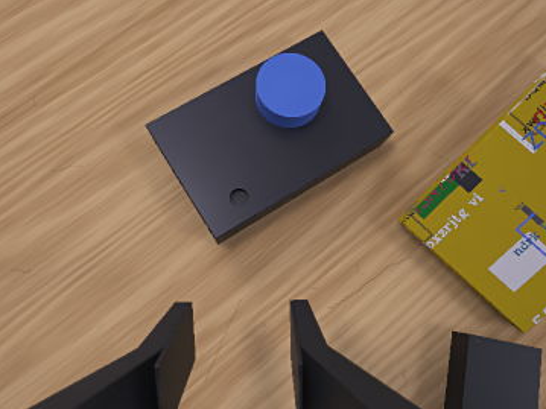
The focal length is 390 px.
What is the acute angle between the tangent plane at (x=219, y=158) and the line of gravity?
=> 90 degrees
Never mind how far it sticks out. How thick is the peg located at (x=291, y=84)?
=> 0.032 m
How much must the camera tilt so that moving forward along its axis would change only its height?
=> 14 degrees
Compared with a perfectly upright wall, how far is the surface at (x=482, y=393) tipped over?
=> 90 degrees
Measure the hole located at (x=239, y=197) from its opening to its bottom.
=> 0.004 m
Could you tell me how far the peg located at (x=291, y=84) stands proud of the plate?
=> 0.011 m
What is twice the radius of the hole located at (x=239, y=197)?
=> 0.009 m
